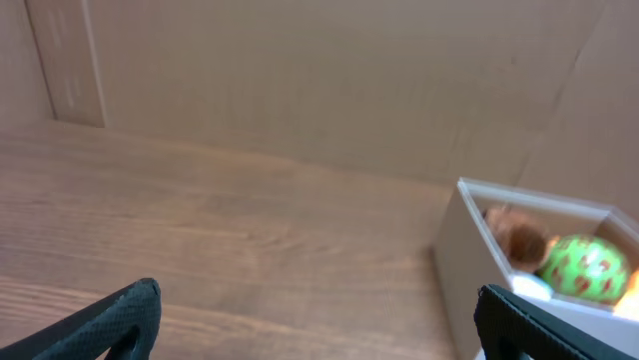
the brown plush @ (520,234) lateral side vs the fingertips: Right
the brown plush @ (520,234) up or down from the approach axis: Down
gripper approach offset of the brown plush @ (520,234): 0.19 m
